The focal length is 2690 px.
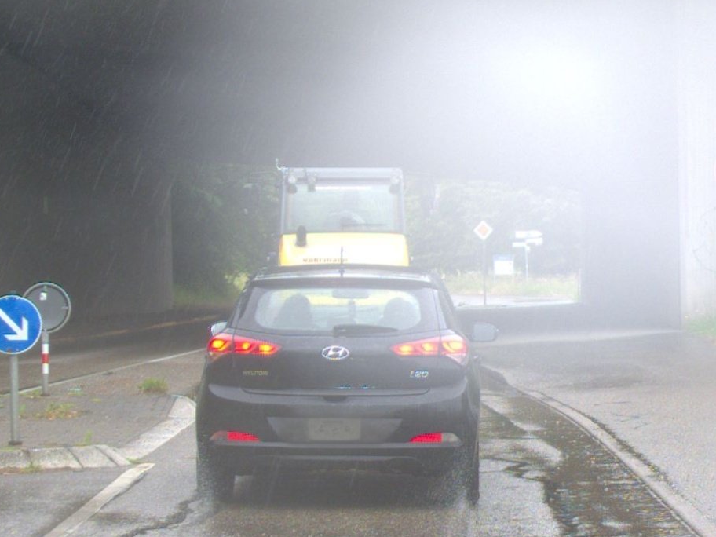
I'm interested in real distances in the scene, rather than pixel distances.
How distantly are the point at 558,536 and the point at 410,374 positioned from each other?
1498 millimetres

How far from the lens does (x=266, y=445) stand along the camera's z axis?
15593 millimetres

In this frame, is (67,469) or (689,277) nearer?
(67,469)

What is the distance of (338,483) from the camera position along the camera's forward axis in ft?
50.6

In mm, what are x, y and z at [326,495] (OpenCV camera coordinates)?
(-183, 1308, 15572)

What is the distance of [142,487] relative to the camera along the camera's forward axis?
17437 millimetres

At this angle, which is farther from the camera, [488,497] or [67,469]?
[67,469]

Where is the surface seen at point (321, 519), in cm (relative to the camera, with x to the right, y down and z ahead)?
(-21, 144, 1559)

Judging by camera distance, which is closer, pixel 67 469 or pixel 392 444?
pixel 392 444

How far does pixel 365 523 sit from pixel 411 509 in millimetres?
560

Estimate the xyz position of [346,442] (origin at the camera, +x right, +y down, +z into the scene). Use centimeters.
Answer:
(-6, 100, 1559)

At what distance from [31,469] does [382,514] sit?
4.21 m

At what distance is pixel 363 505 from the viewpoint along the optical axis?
1558cm

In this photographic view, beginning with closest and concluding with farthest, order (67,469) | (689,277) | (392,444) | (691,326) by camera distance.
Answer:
1. (392,444)
2. (67,469)
3. (691,326)
4. (689,277)

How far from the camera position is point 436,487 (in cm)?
1543

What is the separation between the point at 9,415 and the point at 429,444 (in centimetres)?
501

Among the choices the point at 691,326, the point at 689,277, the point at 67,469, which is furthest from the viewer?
the point at 689,277

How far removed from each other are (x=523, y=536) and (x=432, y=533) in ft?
2.94

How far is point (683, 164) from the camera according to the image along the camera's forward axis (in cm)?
5323

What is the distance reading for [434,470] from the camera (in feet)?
50.8

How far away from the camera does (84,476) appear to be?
18637mm

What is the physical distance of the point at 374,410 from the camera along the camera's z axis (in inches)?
610

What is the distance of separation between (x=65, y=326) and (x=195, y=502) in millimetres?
3293
